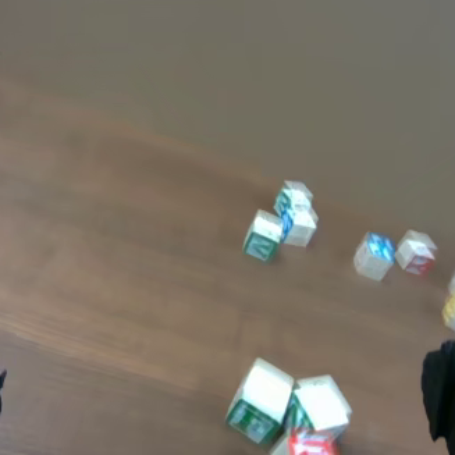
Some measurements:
If the pale wooden cube seen at (373, 259) is to end up where the numbered block seen at (259, 405) is now, must it go right or left in the camera view?
A. right
B. left
B. left
Is the pale wooden cube seen at (373, 259) less or more of a hazard to an arm working on the right side of the view than to one on the left?
A. more
B. less
A. more
If the arm drove the camera straight at either of the numbered block seen at (259, 405) or the green-printed cube seen at (265, 231) at the same speed, which would leave more time to stop before impact?
A. the green-printed cube
B. the numbered block
A. the green-printed cube
If the photo is cropped starting at the lower edge, would the numbered block seen at (259, 405) be removed before the pale wooden cube seen at (373, 259)?
A. no
B. yes
B. yes
